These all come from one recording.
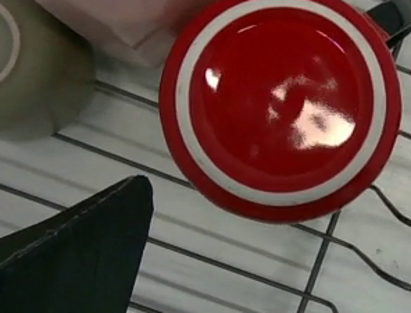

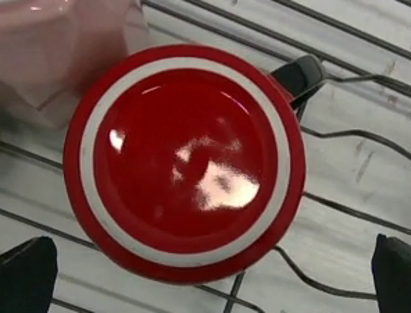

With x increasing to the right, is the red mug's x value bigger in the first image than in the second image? yes
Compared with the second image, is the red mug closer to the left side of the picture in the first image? no
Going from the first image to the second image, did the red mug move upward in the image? no
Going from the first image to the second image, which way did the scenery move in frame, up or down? down
